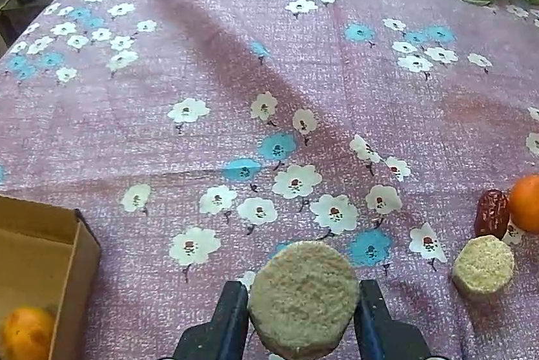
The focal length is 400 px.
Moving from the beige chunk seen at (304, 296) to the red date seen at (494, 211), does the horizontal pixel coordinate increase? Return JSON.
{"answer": "yes"}
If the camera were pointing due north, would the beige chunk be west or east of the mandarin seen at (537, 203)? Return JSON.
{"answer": "west"}
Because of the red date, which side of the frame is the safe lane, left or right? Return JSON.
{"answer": "left"}
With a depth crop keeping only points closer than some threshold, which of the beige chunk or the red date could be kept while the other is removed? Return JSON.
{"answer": "the beige chunk"}
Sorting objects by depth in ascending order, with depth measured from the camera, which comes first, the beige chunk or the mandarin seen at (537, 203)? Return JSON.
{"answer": "the beige chunk"}
